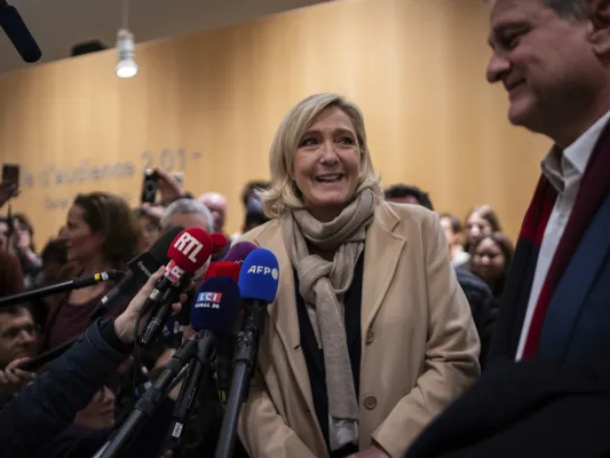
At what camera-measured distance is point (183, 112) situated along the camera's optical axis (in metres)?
6.21

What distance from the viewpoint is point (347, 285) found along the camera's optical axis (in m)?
1.82

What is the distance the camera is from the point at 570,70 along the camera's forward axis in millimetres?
946

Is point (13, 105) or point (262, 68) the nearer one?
point (262, 68)

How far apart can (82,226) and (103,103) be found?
13.9 feet

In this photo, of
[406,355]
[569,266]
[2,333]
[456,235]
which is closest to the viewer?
[569,266]

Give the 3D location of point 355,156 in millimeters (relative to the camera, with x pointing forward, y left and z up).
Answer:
(1992, -133, 192)

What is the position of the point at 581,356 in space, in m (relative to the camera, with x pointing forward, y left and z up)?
(0.83, -0.30, -0.14)

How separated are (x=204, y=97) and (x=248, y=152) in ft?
2.10

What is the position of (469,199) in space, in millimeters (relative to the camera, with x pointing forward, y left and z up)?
(4954, -1081, 191)

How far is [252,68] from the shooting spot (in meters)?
5.88

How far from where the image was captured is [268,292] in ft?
5.06

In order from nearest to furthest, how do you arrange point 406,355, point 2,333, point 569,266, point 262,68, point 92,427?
point 569,266, point 406,355, point 92,427, point 2,333, point 262,68

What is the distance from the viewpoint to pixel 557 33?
954 mm

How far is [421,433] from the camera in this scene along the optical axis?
85 cm

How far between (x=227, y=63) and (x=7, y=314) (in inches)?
151

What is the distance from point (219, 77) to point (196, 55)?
0.93 ft

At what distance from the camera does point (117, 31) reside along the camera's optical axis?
18.3ft

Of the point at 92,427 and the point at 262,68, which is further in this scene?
the point at 262,68

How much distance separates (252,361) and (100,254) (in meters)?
1.20

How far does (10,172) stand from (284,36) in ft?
10.1

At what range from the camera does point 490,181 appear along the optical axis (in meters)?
4.89

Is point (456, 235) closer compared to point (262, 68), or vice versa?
point (456, 235)
